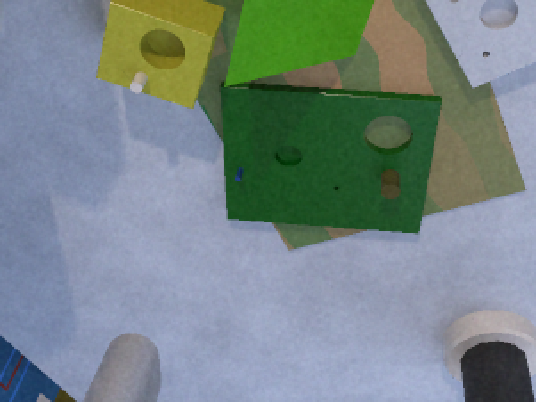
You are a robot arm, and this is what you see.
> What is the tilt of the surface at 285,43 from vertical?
~45 deg
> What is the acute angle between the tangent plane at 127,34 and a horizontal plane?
~0 deg
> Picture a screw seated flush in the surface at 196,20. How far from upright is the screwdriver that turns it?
~89 deg
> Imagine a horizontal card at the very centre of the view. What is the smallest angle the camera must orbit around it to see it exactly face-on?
~42 deg
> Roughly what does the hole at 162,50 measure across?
~0.03 m
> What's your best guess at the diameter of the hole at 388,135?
~0.04 m
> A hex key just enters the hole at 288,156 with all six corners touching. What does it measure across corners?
~0.02 m
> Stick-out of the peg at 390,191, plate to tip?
~0.02 m
